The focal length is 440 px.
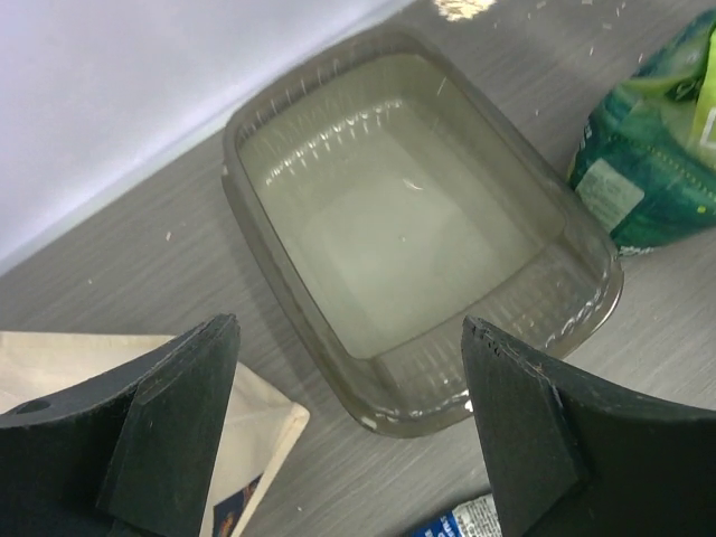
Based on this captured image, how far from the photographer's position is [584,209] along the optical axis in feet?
1.17

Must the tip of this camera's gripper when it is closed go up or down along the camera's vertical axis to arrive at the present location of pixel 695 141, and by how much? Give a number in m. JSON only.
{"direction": "up", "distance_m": 0.098}

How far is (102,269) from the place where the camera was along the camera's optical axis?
507 mm

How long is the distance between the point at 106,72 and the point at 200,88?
0.11 m

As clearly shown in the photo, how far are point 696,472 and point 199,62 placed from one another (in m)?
0.58

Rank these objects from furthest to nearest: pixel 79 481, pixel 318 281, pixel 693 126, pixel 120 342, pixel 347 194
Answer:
1. pixel 347 194
2. pixel 318 281
3. pixel 120 342
4. pixel 693 126
5. pixel 79 481

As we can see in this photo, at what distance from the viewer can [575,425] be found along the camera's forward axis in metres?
0.07

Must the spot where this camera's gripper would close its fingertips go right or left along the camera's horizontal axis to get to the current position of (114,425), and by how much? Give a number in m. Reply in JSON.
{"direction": "left", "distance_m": 0.037}

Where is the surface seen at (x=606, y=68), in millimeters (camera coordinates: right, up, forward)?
(281, 229, 493)

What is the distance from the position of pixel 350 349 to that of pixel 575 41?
44.3cm

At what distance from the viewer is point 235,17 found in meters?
0.49

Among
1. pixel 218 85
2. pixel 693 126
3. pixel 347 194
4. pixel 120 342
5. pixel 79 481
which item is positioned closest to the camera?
pixel 79 481

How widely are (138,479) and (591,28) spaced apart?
628 millimetres

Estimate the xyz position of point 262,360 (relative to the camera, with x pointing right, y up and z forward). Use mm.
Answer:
(-97, -90, 441)

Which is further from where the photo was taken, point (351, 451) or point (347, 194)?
point (347, 194)

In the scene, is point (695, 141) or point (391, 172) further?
point (391, 172)

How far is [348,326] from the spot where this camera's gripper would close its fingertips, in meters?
0.29

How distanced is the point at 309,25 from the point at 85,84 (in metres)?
0.27

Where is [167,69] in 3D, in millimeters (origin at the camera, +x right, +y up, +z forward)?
(-219, 229, 496)

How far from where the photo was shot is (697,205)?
1.005 feet

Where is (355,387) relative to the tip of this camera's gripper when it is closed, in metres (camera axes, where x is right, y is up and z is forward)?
(0.000, -0.072, 0.189)

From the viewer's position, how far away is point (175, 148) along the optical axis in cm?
56.1

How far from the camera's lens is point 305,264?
0.46 m

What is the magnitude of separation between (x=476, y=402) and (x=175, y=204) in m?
0.48

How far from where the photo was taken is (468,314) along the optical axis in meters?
0.35

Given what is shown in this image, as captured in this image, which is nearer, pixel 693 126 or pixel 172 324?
pixel 693 126

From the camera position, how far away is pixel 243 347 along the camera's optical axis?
448mm
